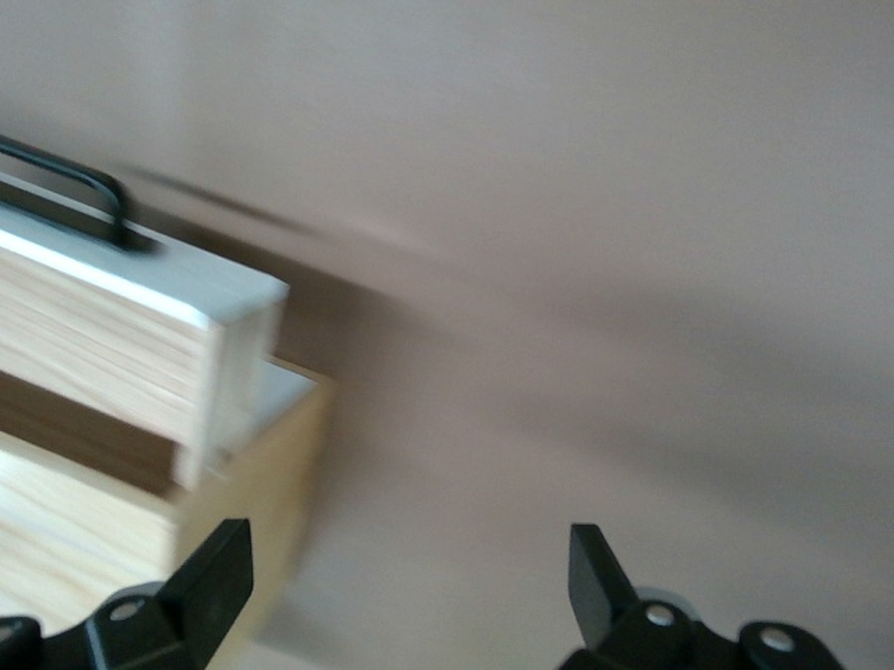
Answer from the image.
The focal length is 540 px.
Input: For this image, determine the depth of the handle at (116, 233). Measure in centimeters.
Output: 29.5
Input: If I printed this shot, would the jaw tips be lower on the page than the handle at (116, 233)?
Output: yes
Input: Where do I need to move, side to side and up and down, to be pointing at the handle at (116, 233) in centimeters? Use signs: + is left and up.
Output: (17.2, 10.1)
